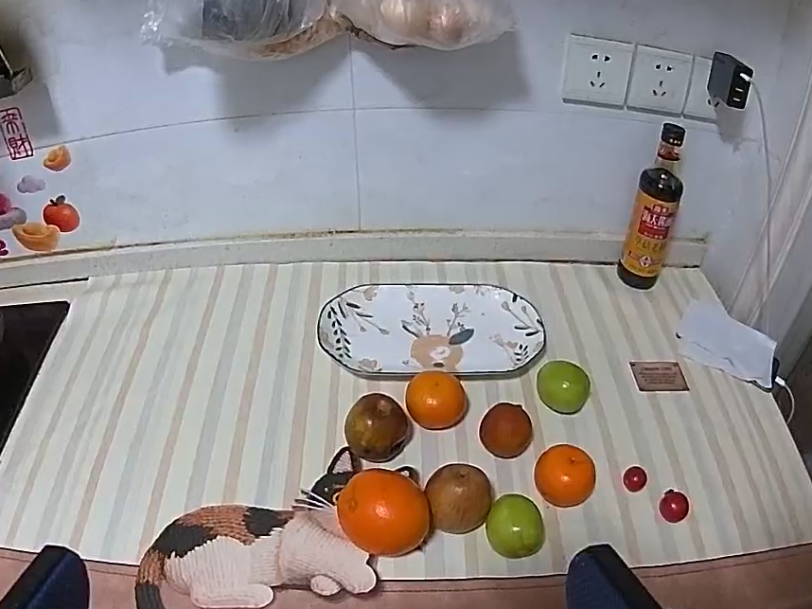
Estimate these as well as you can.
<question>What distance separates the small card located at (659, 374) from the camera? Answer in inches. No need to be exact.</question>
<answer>25 in</answer>
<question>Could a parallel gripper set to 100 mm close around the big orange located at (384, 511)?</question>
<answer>yes</answer>
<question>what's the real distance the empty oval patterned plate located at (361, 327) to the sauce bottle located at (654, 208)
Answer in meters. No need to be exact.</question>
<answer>0.42 m</answer>
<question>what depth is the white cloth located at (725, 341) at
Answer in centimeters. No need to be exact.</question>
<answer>63 cm</answer>
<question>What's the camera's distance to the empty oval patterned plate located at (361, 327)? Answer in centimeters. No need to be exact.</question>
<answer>71 cm</answer>
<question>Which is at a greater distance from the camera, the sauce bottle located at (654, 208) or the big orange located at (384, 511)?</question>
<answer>the sauce bottle</answer>
